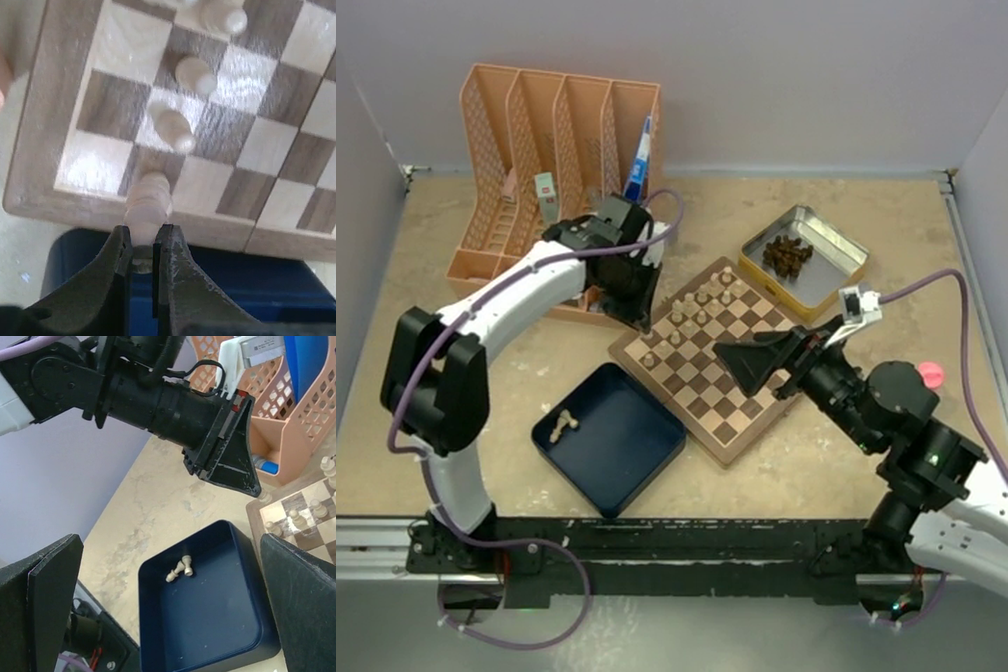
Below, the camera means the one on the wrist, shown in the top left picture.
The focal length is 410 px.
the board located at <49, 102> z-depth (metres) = 0.193
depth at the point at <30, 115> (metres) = 0.193
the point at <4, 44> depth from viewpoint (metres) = 0.199
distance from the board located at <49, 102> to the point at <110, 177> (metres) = 0.049
